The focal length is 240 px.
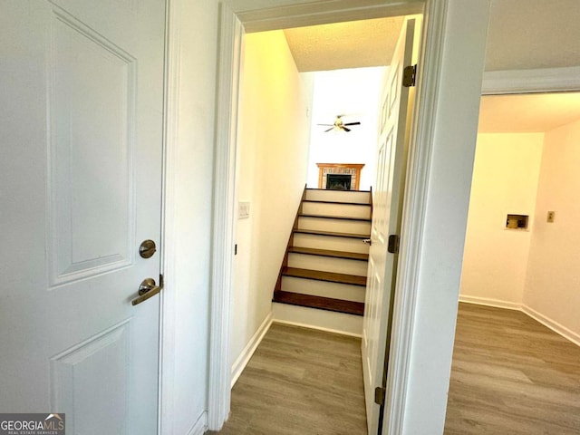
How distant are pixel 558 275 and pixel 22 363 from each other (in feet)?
13.8

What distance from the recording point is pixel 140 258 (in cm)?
81

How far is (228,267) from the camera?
4.06 feet

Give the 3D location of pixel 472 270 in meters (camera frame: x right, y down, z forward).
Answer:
(2.52, 0.73, 3.27)

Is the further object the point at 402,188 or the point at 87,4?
the point at 402,188

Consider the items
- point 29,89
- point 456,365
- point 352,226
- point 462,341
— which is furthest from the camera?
point 352,226

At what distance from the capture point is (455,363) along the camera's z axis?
6.48 ft

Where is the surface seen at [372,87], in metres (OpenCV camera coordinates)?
(1.62, -2.55, 4.63)

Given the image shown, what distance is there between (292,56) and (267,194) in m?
1.40

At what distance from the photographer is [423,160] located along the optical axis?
926 mm

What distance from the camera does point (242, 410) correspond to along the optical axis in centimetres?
140

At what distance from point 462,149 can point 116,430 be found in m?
1.55

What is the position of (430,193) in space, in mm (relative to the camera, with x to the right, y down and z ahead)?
(552, -95, 932)

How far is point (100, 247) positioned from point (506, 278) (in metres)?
4.31

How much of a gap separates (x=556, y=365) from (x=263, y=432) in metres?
2.53

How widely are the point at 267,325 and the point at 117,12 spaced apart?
7.60 ft

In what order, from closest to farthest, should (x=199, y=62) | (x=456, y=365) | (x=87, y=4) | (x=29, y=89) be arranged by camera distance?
(x=29, y=89), (x=87, y=4), (x=199, y=62), (x=456, y=365)

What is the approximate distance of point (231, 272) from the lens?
126 centimetres

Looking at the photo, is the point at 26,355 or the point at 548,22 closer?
the point at 26,355

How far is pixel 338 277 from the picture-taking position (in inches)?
102

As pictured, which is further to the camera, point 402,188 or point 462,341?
point 462,341

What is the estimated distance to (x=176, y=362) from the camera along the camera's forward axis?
1013 millimetres

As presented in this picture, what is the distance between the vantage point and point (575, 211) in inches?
99.3
